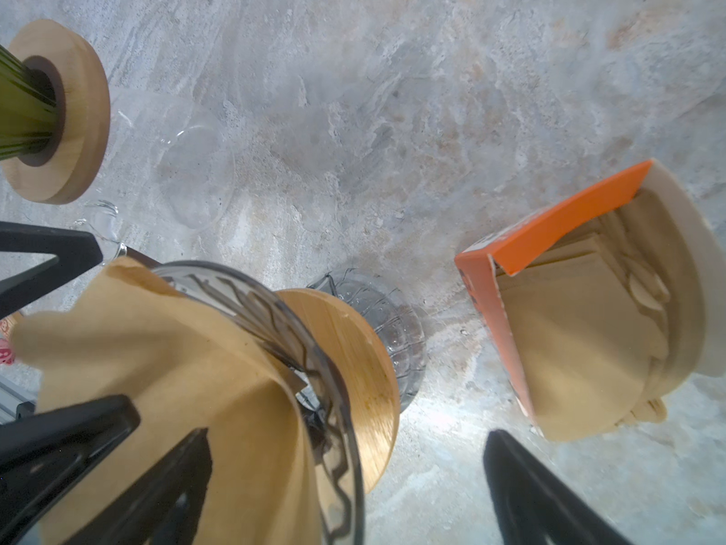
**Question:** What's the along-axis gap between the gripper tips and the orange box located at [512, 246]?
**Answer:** 0.034 metres ahead.

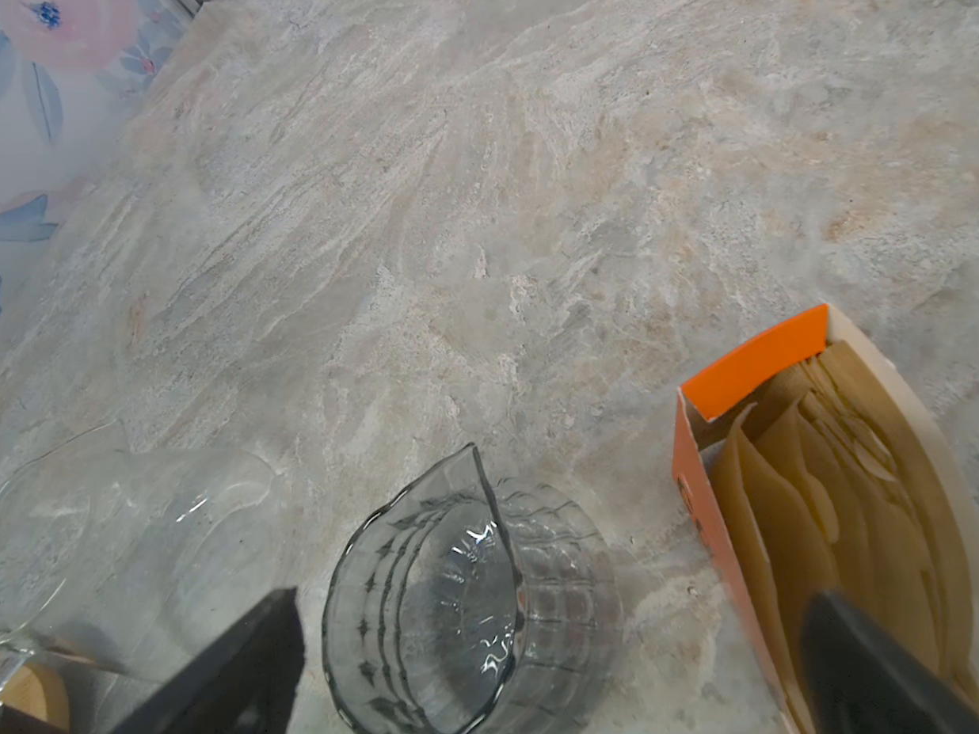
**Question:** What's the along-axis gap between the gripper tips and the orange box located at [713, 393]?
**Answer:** 0.073 metres ahead.

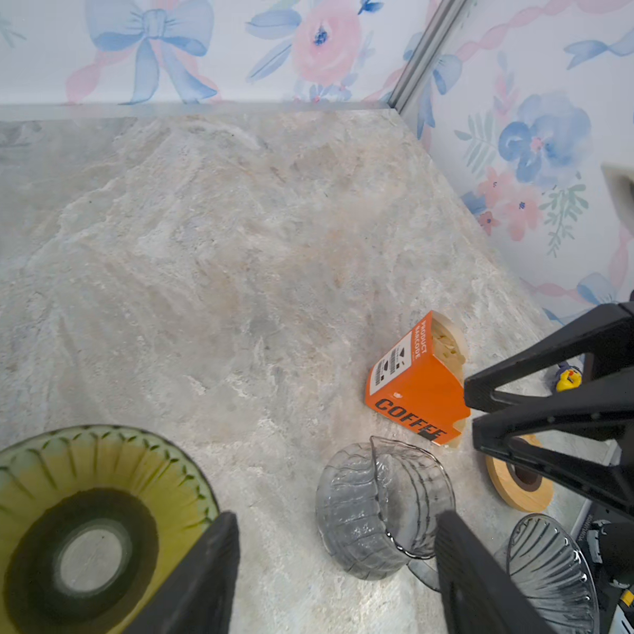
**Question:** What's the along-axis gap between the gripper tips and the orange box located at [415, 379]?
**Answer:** 0.229 metres ahead.

